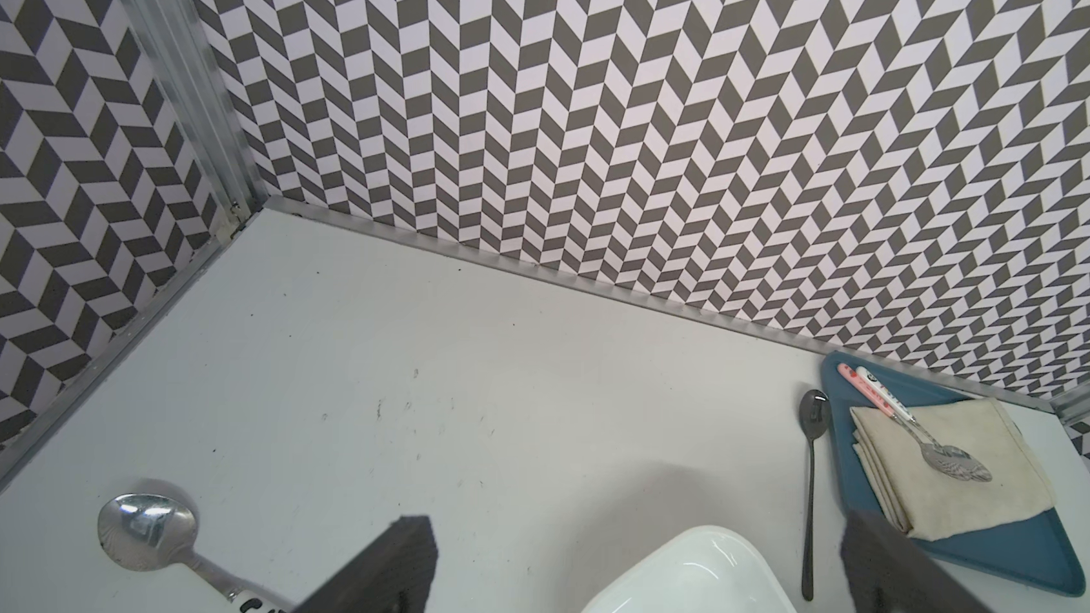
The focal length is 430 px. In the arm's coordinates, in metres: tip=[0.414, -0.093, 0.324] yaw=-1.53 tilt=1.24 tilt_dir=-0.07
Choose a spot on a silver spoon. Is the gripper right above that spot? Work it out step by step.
Silver spoon: pixel (148, 524)
Where the gripper would land: below the picture
Gap right in the picture: about -0.236 m
Gap up in the picture: about 0.057 m
Picture right, in the arm's axes = (cos(yaw), sin(yaw)) = (cos(-1.53), sin(-1.53)) = (0.041, -0.999)
Picture up, in the arm's axes = (-sin(yaw), cos(yaw)) = (0.999, 0.041)
Move = gap right * picture right + gap up * picture up = -0.236 * (0.041, -0.999) + 0.057 * (0.999, 0.041) = (0.047, 0.238) m
New position = tip + move = (0.414, -0.093) + (0.047, 0.238) = (0.461, 0.145) m
Length of the move = sqrt(0.047^2 + 0.238^2) = 0.243 m
Lined up (within 0.02 m)? 0.243 >= 0.02, so no
